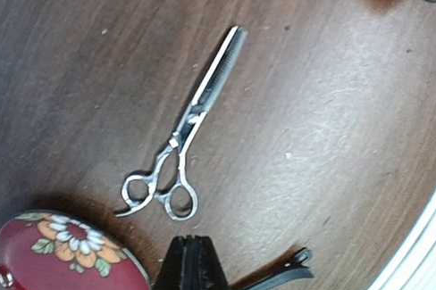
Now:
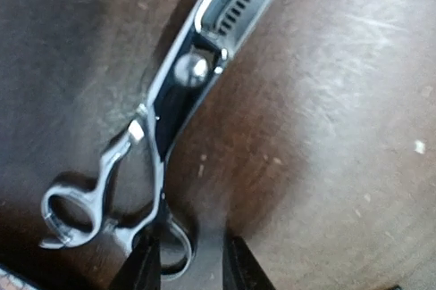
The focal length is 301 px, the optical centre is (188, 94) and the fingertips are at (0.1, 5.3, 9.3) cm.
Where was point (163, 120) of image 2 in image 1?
[182, 137]
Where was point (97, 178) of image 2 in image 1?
[154, 168]
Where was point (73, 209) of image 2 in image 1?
[139, 187]
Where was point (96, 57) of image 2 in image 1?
[156, 115]
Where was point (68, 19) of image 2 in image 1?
[146, 99]
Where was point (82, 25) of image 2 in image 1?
[152, 102]
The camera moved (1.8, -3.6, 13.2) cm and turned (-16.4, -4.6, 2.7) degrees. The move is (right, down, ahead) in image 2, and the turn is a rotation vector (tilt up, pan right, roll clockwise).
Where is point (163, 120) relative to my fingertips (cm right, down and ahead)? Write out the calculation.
Same point in image 1: (182, 137)
Lens distortion: small
Corrected for the turn = (182, 137) rotated by (16.4, 4.6, -2.7) degrees = (206, 50)
Parallax in y = 50 - 120 = -70 px
Pixels from centre = 50 - 94 = -44 px
Depth = (focal length × move down - pixels from centre × move ahead) / parallax = (301 × (-3.6) - (-44) × 13.2) / (-70) = (-1083.6 - (-580.8)) / (-70) = -502.8 / (-70) = 7.2 cm
Right of the camera = (x - centre x) × depth / focal length = (163 - 188) × 7.2 / 301 = -0.6 cm
Down from the camera = (y - centre y) × depth / focal length = (120 - 94) × 7.2 / 301 = 0.6 cm
From the fingertips = (right, down, depth) - fingertips = (-0.6, 0.6, 7.2) - (0.1, 5.3, 9.3) = (-0.7, -4.7, -2.1) cm
Between the fingers? no
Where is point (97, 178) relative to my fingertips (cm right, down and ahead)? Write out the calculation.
Same point in image 1: (154, 168)
Lens distortion: small
Corrected for the turn = (154, 168) rotated by (16.4, 4.6, -2.7) degrees = (180, 81)
Parallax in y = 81 - 178 = -97 px
Pixels from centre = 81 - 94 = -13 px
Depth = (focal length × move down - pixels from centre × move ahead) / parallax = (301 × (-3.6) - (-13) × 13.2) / (-97) = (-1083.6 - (-171.6)) / (-97) = -912 / (-97) = 9.4 cm
Right of the camera ≈ -3.0 cm
Down from the camera ≈ 2.8 cm
From the fingertips = (right, down, depth) - fingertips = (-3.0, 2.8, 9.4) - (0.1, 5.3, 9.3) = (-3.1, -2.5, 0.1) cm
Between the fingers? no
